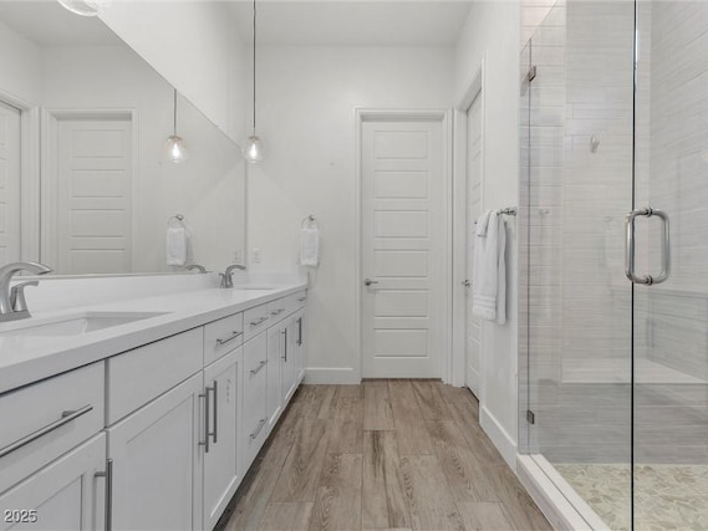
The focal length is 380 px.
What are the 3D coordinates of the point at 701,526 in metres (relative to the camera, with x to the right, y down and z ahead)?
(1.28, 0.96, 1.37)

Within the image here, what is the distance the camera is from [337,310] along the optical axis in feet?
10.7

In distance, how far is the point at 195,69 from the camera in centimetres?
251

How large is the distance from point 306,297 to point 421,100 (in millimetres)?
1956

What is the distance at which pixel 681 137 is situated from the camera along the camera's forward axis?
164 cm

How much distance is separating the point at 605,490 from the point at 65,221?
7.80 feet

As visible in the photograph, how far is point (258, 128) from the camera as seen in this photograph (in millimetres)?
3324

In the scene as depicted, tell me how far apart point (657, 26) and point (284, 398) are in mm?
2689

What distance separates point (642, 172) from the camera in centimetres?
162

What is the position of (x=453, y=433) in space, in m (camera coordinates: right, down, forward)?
(0.59, 0.99, 2.25)

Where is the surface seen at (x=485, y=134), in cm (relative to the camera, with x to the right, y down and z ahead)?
(84, -83, 242)

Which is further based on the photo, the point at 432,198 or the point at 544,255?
the point at 432,198

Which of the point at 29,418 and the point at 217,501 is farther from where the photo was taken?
the point at 217,501

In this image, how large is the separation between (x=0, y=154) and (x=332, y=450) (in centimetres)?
183

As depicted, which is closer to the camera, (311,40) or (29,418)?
(29,418)

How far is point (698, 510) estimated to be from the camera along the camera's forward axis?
143 centimetres

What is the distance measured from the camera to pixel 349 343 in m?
3.27

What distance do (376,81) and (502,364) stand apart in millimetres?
2515

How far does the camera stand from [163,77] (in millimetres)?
2075

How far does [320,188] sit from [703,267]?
255 centimetres

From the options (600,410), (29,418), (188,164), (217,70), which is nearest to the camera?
(29,418)

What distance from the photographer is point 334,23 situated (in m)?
2.99

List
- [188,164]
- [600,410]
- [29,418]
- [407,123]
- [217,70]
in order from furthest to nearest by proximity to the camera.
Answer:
1. [407,123]
2. [217,70]
3. [188,164]
4. [600,410]
5. [29,418]
